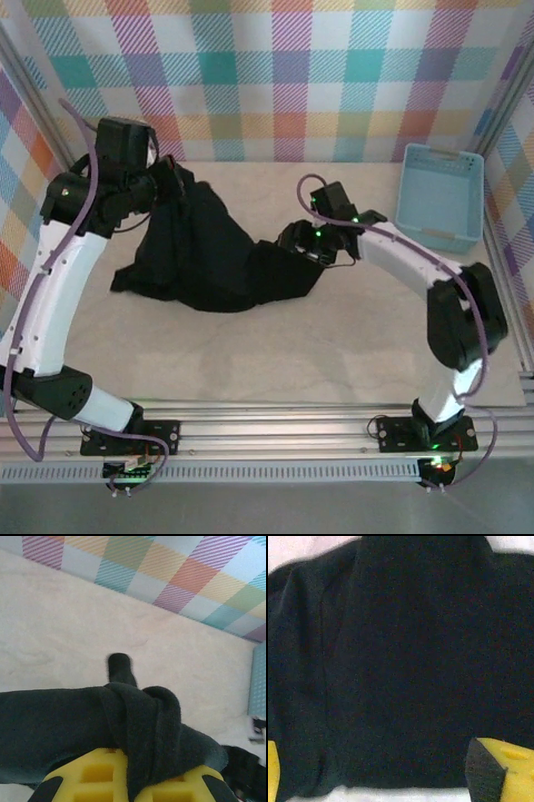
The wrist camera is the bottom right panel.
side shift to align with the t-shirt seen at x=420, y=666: Right: 3.0cm.
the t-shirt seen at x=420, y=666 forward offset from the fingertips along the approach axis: 9.9cm.
